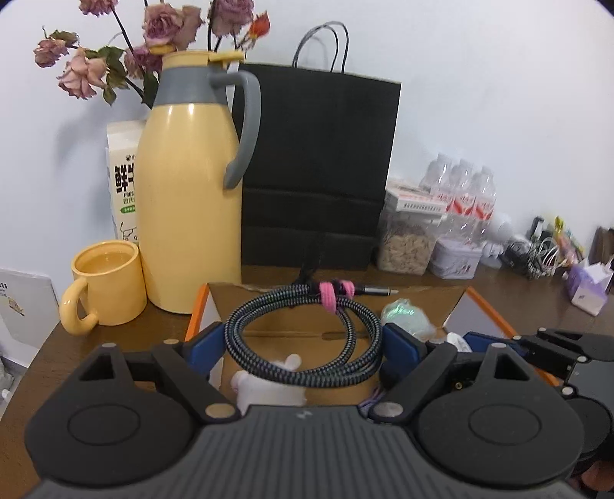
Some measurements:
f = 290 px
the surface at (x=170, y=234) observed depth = 292 millimetres
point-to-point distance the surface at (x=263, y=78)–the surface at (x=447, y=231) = 464 millimetres
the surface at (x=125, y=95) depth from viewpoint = 419 millimetres
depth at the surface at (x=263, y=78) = 366 millimetres
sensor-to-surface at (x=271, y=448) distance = 47 millimetres
